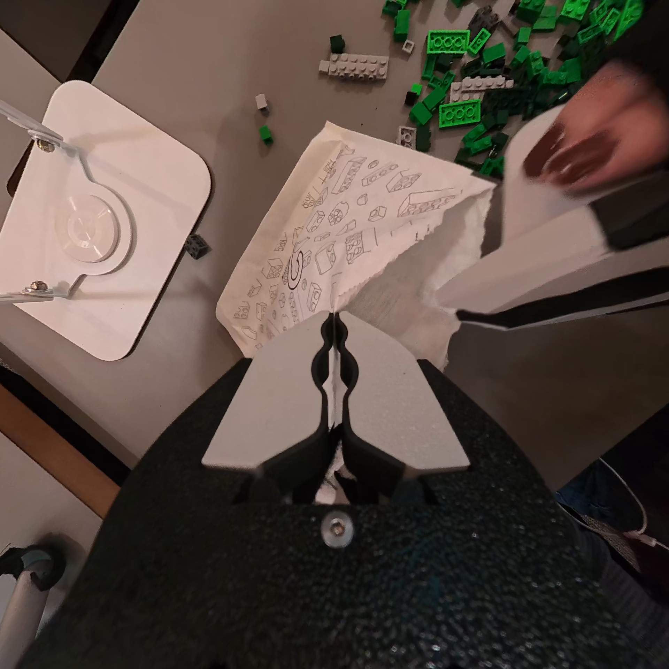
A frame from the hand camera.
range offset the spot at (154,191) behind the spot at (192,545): 21.5 centimeters
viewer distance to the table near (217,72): 24.5 centimeters
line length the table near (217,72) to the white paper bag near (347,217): 20.9 centimeters
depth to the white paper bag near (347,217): 16.7 centimeters
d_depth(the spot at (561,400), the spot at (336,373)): 10.5 centimeters
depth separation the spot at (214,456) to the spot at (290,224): 17.5 centimeters
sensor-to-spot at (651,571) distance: 20.4 centimeters
